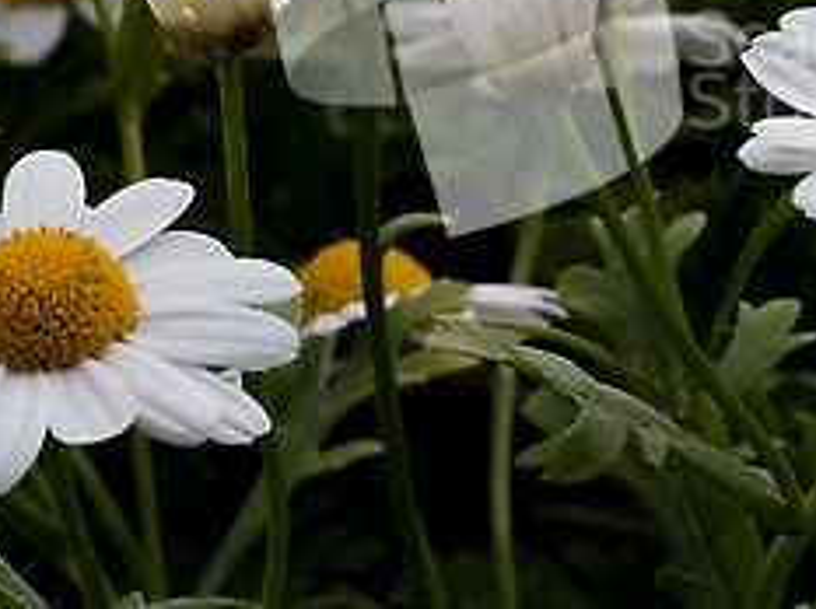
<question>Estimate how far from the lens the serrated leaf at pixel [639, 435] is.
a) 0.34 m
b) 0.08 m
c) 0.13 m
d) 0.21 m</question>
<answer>a</answer>
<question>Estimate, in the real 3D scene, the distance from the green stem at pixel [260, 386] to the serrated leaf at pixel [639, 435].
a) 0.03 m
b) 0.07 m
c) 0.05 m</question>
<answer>c</answer>
